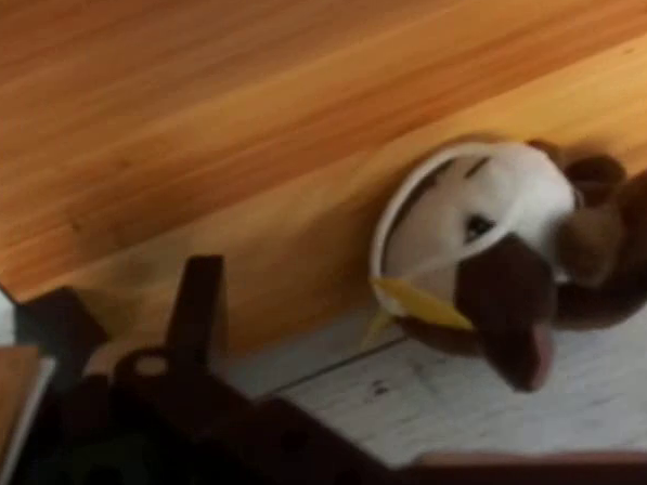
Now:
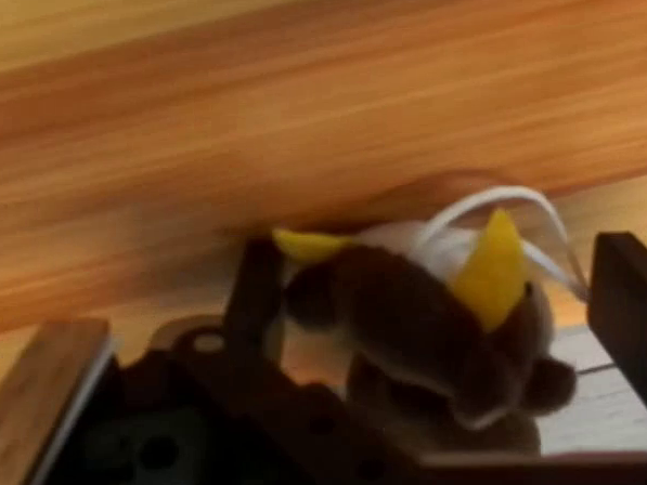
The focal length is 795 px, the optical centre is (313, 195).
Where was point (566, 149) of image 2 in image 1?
out of view
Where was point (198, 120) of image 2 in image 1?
out of view
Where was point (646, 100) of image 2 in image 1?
out of view
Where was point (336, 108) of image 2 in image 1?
out of view
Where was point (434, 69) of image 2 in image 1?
out of view
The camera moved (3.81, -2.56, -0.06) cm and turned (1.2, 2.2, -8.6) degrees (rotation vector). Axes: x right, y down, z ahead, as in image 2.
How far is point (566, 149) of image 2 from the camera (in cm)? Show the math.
In image 1: out of view, so can't triangulate
Depth by eye ≈ 15.6 cm
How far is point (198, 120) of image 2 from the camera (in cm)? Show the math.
In image 1: out of view, so can't triangulate
Depth by eye ≈ 13.6 cm
